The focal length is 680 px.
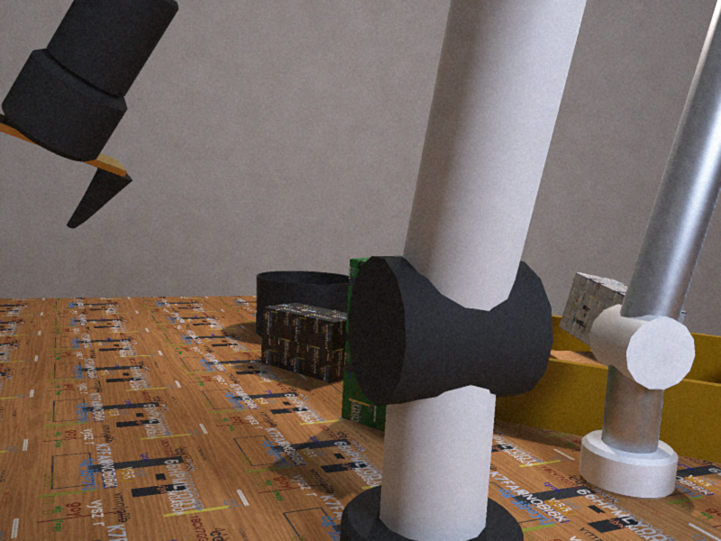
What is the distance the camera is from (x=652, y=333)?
1.796ft

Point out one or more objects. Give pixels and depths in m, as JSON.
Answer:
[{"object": "box", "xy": [305, 340], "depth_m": 0.876}]

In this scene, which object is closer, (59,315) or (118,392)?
(118,392)

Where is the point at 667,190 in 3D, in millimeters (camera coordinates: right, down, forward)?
(255, -66, 562)

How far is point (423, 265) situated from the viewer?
383mm

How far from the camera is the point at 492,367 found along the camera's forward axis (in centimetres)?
39.0

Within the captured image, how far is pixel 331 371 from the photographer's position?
0.85 metres

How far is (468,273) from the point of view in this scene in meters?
0.37

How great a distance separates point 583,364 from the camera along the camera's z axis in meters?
0.70

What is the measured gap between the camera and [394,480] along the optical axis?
0.41 metres

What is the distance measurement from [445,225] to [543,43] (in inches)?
4.08

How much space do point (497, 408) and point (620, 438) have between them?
7.29 inches

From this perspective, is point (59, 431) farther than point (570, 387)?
No

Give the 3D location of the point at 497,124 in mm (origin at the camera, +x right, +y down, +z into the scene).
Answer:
(70, -74, 344)

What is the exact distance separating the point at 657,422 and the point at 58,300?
111.6 centimetres

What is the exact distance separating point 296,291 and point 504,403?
415mm

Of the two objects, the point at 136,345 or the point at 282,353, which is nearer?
the point at 282,353

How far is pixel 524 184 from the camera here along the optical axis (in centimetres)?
36.1
